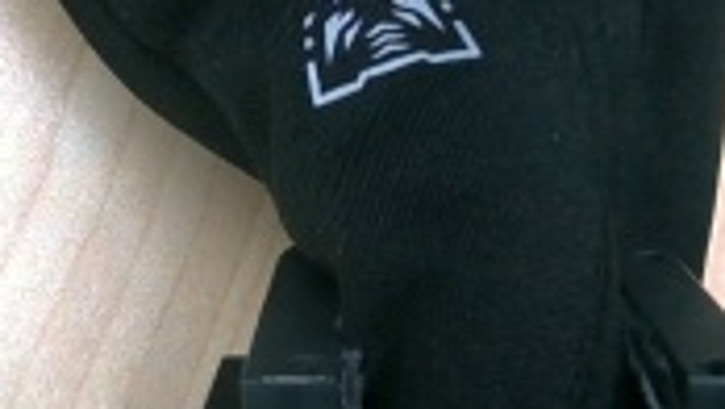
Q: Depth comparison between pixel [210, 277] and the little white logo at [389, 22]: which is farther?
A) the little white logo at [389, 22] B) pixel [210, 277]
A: B
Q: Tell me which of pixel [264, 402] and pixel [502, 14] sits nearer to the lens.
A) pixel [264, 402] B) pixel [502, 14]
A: A
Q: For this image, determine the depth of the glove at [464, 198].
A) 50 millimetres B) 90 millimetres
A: B
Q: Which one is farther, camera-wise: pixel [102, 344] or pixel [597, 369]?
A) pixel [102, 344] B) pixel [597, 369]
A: A
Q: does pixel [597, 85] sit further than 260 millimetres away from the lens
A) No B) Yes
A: A
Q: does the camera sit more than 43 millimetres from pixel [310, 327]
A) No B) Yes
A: B
